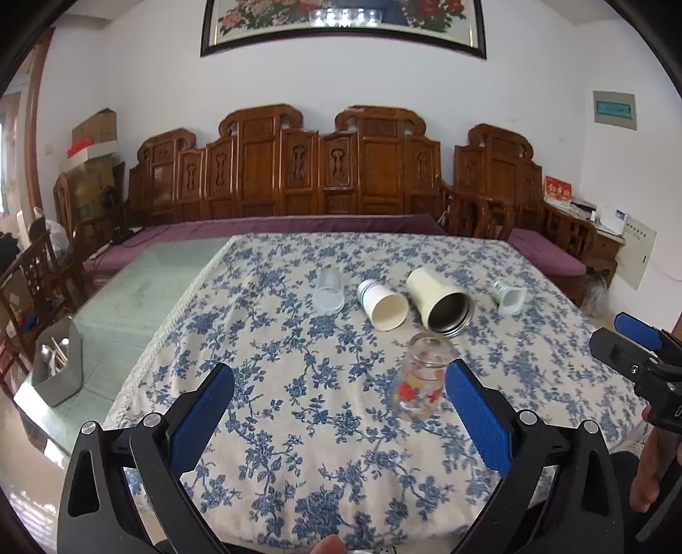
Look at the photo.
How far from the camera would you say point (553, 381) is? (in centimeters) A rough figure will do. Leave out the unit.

31

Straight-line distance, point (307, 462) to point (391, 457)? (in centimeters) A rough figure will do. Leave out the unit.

10

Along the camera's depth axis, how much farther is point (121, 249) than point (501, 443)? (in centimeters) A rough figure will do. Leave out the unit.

102

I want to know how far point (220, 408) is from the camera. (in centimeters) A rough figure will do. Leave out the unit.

9

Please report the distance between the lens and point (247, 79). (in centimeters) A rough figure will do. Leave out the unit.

113

